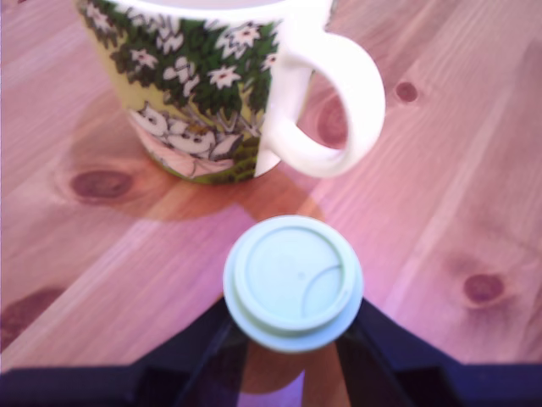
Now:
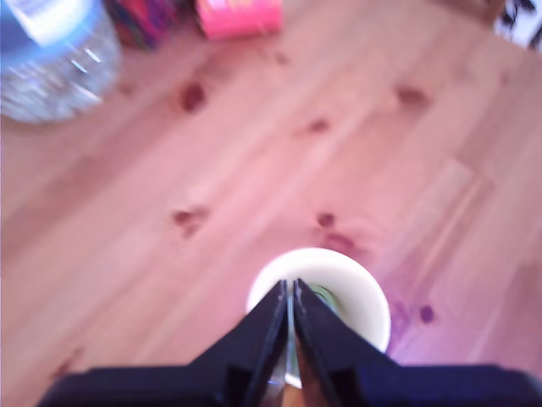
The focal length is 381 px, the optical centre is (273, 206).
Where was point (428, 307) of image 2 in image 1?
[408, 83]
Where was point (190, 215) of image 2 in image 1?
out of view
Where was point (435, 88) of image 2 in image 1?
out of view
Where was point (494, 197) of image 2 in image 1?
out of view
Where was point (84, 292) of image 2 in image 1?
out of view
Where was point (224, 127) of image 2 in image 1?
out of view
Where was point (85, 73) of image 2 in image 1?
out of view
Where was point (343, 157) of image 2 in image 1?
out of view
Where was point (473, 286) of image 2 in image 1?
[469, 61]
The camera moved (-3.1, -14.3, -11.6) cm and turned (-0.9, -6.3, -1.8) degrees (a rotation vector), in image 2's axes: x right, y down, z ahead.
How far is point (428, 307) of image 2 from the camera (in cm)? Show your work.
Same point in image 1: (408, 83)
Lens distortion: small
With the camera's turn undone = (408, 83) rotated by (0.9, 6.3, 1.8) degrees = (462, 76)
Shift in y = 76 − 307 = -231 px
Pixels from centre = 76 − 206 = -130 px
Depth = (focal length × move down − pixels from centre × move ahead) ÷ shift = (381 × (-14.3) − (-130) × (-11.6)) ÷ (-231) = (-5448.3 − 1508) ÷ (-231) = -6956.3 ÷ (-231) = 30.1 cm
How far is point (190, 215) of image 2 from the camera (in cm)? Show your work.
Same point in image 1: out of view, so can't triangulate
Estimated depth ≈ 33.9 cm
